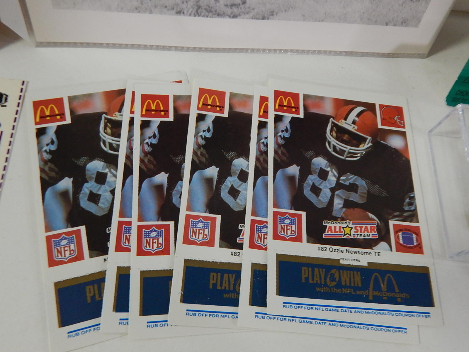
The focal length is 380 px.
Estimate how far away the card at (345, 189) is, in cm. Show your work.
Opposite edges: (351, 90), (351, 321)
True size ≈ 11.1 cm
Apparent size = 321 − 90 = 231 px
Distance from the camera = focal length × true size / apparent size = 380 × 11.1 / 231 = 18.3 cm
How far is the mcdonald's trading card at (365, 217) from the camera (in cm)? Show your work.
Opposite edges: (351, 91), (351, 321)
True size ≈ 11.1 cm
Apparent size = 321 − 91 = 230 px
Distance from the camera = focal length × true size / apparent size = 380 × 11.1 / 230 = 18.3 cm
